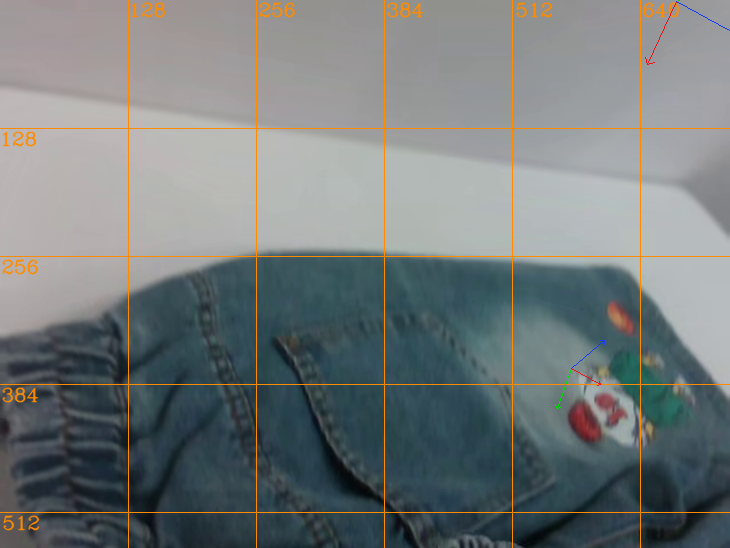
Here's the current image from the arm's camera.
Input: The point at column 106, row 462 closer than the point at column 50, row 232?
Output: yes
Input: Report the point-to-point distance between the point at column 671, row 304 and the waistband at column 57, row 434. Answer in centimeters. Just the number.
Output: 55.0
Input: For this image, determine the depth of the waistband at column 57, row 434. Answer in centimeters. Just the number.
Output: 24.6
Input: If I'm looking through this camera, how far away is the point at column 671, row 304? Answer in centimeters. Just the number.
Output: 63.4
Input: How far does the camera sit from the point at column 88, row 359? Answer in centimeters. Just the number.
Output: 25.9
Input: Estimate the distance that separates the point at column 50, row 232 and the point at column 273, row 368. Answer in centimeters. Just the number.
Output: 11.9
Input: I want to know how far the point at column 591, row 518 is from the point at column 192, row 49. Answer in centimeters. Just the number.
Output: 32.3
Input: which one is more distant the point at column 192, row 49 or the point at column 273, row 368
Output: point at column 192, row 49
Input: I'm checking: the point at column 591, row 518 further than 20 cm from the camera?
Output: yes
